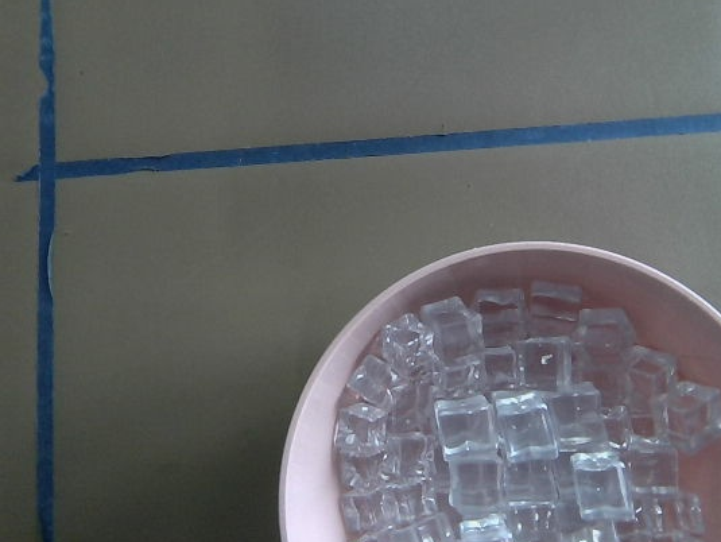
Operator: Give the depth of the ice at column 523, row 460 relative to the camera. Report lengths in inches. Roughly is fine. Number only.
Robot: 11
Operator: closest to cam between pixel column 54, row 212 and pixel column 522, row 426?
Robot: pixel column 522, row 426
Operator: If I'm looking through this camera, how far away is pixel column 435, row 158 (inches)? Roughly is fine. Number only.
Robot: 14
